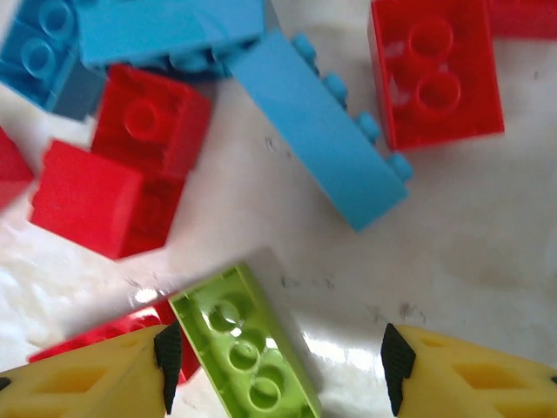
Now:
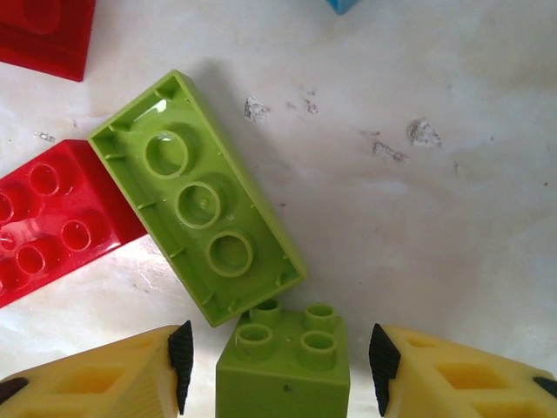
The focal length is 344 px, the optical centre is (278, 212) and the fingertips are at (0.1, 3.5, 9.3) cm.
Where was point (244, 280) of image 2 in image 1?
[273, 414]
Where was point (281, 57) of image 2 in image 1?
[311, 250]
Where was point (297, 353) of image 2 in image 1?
out of view
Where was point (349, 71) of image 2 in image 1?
[359, 264]
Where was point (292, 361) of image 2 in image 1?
out of view
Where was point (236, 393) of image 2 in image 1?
out of view
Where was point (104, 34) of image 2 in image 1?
[184, 218]
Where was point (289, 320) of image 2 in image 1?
out of view
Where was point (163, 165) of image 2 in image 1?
[220, 324]
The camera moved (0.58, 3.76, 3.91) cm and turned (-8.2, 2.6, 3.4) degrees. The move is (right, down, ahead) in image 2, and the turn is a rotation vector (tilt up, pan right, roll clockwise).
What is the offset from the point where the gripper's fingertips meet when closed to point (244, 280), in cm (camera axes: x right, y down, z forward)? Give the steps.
Same point in image 1: (273, 414)
Lens distortion: small
With the camera's turn undone = (273, 414) rotated by (8.2, -2.6, -3.4) degrees = (268, 353)
Shift in y = 353 - 280 = 73 px
Pixels from centre = 353 - 212 = 141 px
Depth = (focal length * move down - pixels from centre * move ahead) / shift = (344 * 3.76 - 141 * 3.91) / 73 = (1293.44 - 551.31) / 73 = 742.13 / 73 = 10.2 cm
Right of the camera = (x - centre x) * depth / focal length = (244 - 278) * 10.2 / 344 = -1.0 cm
Down from the camera = (y - centre y) * depth / focal length = (280 - 212) * 10.2 / 344 = 2.0 cm
Offset = (right, down, depth) - fingertips = (-1.0, 2.0, 10.2) - (0.1, 3.5, 9.3) = (-1.1, -1.5, 0.9) cm
Between the fingers? maybe
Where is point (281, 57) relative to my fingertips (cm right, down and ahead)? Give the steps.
Same point in image 1: (311, 250)
Lens distortion: small
With the camera's turn undone = (311, 250) rotated by (8.2, -2.6, -3.4) degrees = (296, 199)
Shift in y = 199 - 57 = 142 px
Pixels from centre = 199 - 212 = -13 px
Depth = (focal length * move down - pixels from centre * move ahead) / shift = (344 * 3.76 - (-13) * 3.91) / 142 = (1293.44 - (-50.83)) / 142 = 1344.27 / 142 = 9.5 cm
Right of the camera = (x - centre x) * depth / focal length = (281 - 278) * 9.5 / 344 = 0.1 cm
Down from the camera = (y - centre y) * depth / focal length = (57 - 212) * 9.5 / 344 = -4.3 cm
Offset = (right, down, depth) - fingertips = (0.1, -4.3, 9.5) - (0.1, 3.5, 9.3) = (0.0, -7.8, 0.2) cm
Between the fingers? no
